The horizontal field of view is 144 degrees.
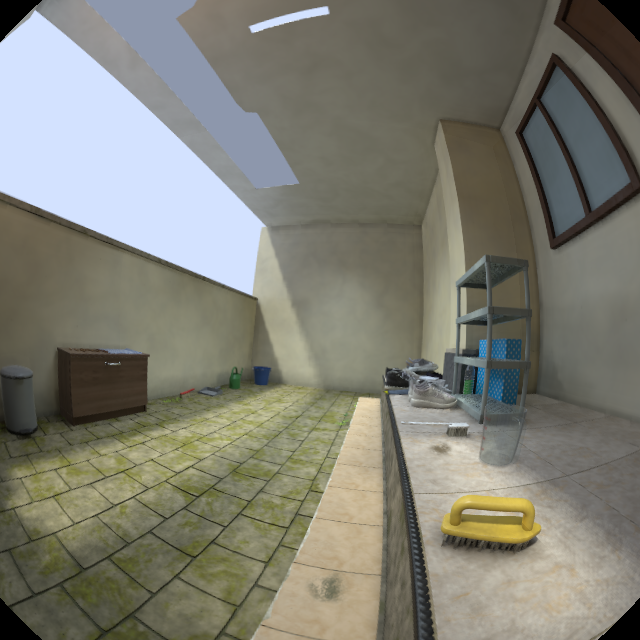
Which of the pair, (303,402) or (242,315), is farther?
(242,315)

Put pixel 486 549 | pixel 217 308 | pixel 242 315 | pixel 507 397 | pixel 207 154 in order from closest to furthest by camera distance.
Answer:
pixel 486 549, pixel 507 397, pixel 207 154, pixel 217 308, pixel 242 315

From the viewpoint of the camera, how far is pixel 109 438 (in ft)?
3.539

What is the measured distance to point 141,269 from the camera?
1909 mm

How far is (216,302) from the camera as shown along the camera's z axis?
3.162 meters

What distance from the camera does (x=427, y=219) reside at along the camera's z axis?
330.0cm

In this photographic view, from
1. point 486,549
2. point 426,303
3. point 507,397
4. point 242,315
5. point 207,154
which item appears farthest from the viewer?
point 242,315

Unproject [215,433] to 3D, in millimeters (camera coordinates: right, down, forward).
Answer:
(-756, 821, 1617)

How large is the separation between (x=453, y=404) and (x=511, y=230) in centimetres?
135.4

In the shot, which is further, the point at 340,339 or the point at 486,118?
the point at 340,339

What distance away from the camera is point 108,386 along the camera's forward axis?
1344 mm

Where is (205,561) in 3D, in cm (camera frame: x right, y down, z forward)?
(-35.7, 75.2, 48.1)

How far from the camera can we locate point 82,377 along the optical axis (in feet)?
3.705

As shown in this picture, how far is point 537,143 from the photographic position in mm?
1012

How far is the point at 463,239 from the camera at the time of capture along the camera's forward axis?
1508 millimetres

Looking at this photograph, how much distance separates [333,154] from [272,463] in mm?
2892

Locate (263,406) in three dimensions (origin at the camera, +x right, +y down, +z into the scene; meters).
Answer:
(-0.596, 0.912, 2.544)

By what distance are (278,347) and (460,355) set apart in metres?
3.122

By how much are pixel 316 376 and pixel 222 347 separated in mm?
1516

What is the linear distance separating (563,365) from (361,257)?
3327 millimetres

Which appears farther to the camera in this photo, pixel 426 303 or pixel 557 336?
pixel 426 303

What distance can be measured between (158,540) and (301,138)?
3101 mm

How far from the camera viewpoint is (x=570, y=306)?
3.235ft
